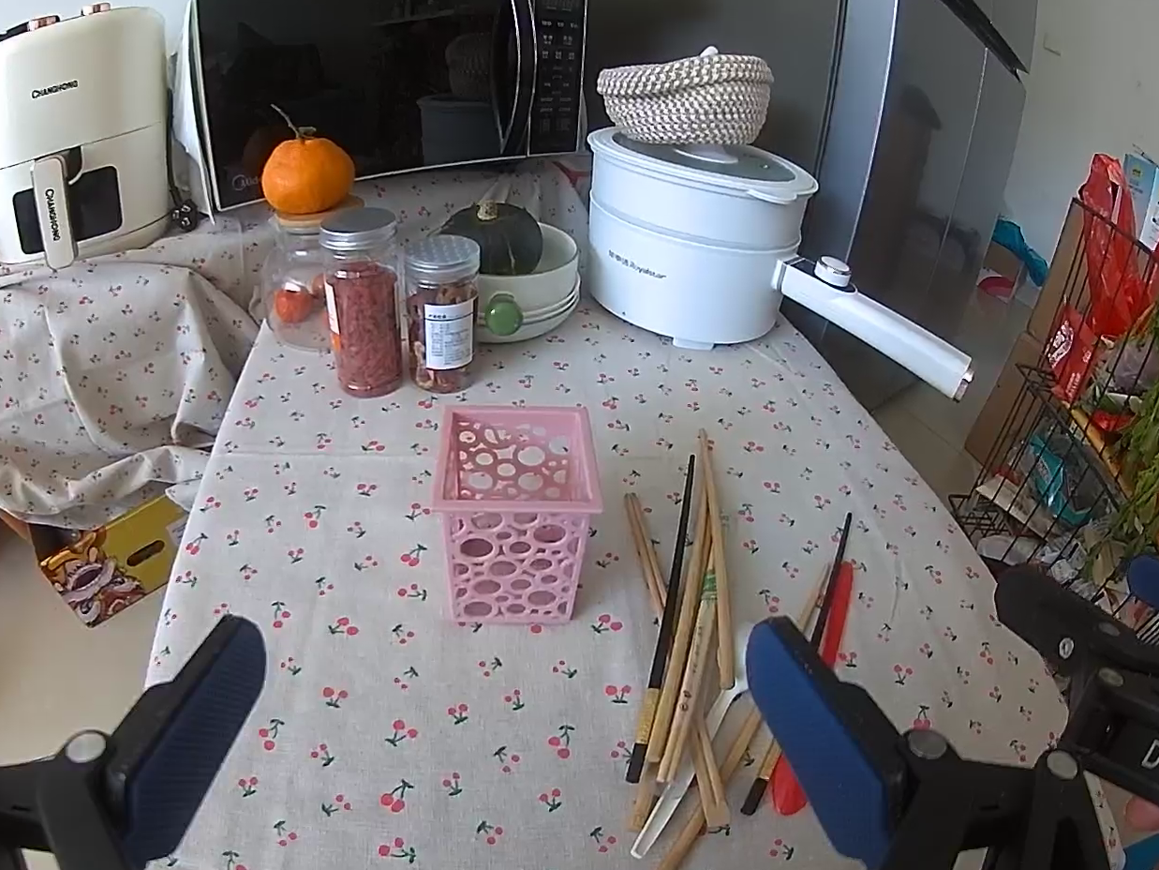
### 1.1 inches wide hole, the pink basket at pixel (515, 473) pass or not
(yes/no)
No

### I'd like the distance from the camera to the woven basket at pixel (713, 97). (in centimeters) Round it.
41

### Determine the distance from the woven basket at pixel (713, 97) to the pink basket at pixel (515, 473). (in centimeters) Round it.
38

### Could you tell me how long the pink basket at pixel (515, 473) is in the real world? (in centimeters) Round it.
12

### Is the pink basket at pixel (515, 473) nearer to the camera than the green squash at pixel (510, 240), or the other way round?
pink basket

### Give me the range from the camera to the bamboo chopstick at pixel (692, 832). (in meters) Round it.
0.22

